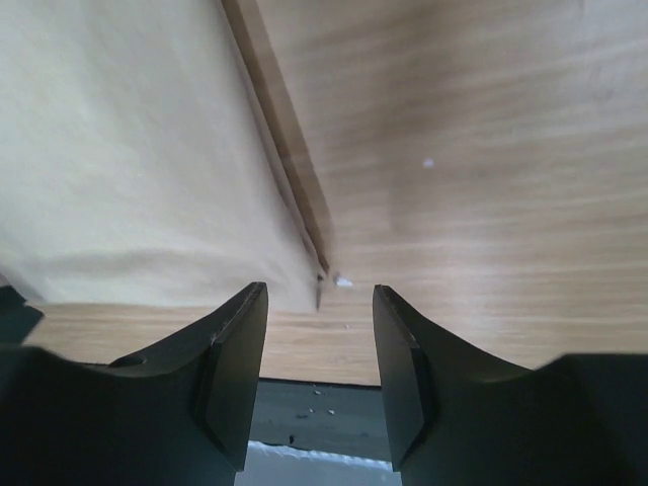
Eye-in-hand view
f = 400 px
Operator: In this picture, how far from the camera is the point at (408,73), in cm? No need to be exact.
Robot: That's 13 centimeters.
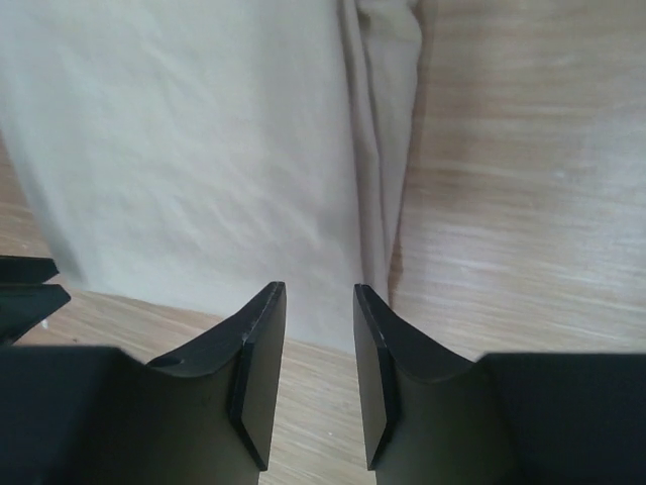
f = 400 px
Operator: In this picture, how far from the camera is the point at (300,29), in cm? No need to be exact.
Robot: That's 15 centimeters.
